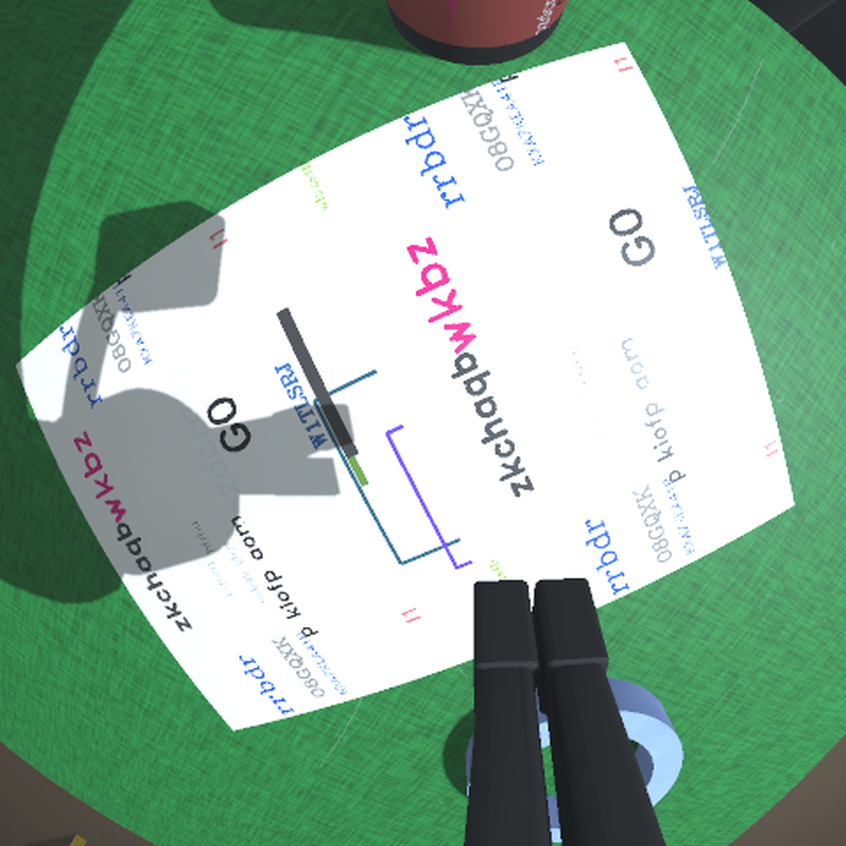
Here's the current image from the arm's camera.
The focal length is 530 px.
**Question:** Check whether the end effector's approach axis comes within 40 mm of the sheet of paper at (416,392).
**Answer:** yes

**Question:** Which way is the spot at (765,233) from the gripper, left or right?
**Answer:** right

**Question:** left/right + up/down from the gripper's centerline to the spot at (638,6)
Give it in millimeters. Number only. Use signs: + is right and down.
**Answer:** 59, -148

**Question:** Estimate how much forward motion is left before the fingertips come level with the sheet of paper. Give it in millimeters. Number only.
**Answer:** 113

